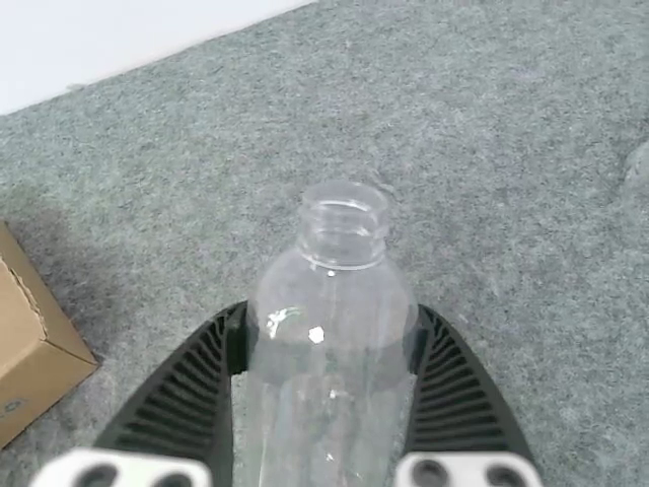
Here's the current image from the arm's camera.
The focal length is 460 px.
1. What depth would a depth sensor at the camera report for the spot at pixel x=618, y=341? (Unit: millimetres)
about 233 millimeters
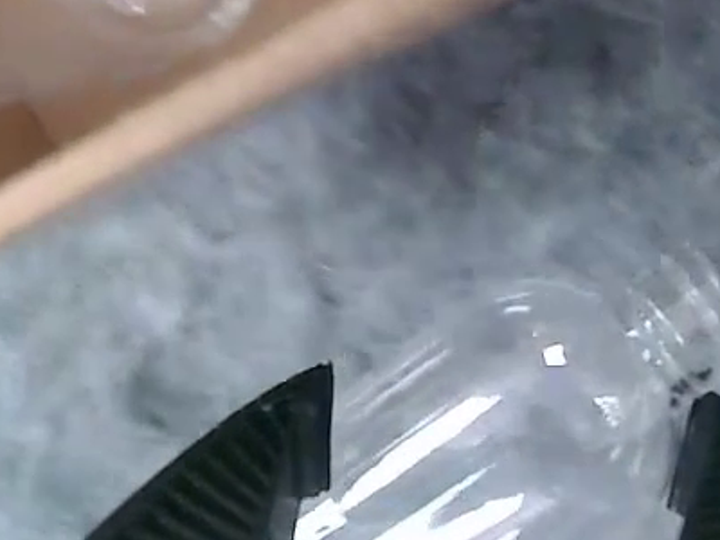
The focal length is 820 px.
2. What depth would a depth sensor at the camera report for the spot at pixel x=706, y=144? (Unit: millimetres)
about 138 millimeters
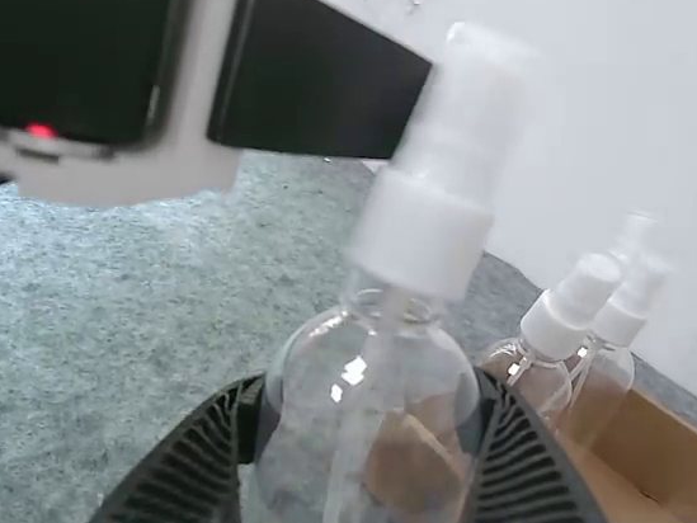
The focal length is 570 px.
3. What depth would a depth sensor at the camera report for the spot at pixel x=65, y=470? (Unit: millimetres)
about 233 millimeters
